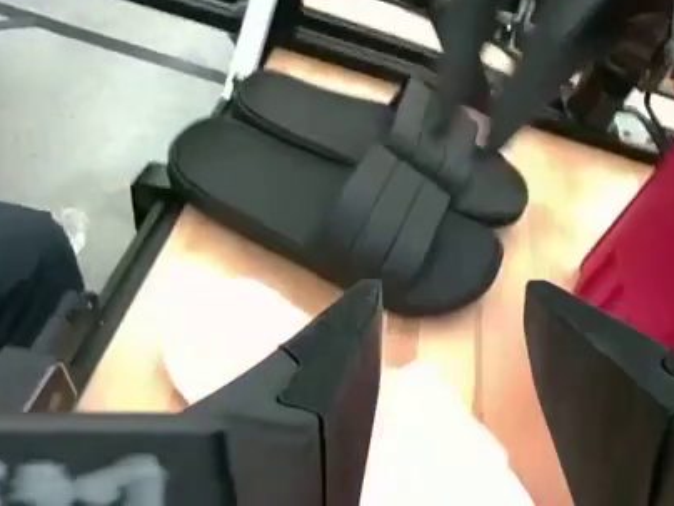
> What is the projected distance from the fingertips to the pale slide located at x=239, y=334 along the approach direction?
18.6 cm.
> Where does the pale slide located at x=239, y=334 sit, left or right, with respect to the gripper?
Left.
